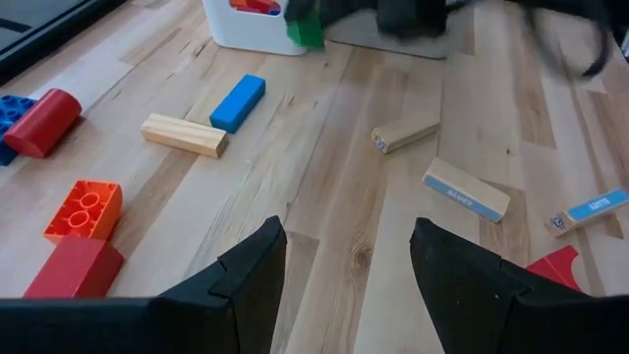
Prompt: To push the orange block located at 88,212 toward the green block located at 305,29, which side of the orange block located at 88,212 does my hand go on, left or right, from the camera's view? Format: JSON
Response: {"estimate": "left"}

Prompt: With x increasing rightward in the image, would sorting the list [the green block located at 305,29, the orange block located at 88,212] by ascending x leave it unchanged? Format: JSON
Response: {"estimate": "no"}

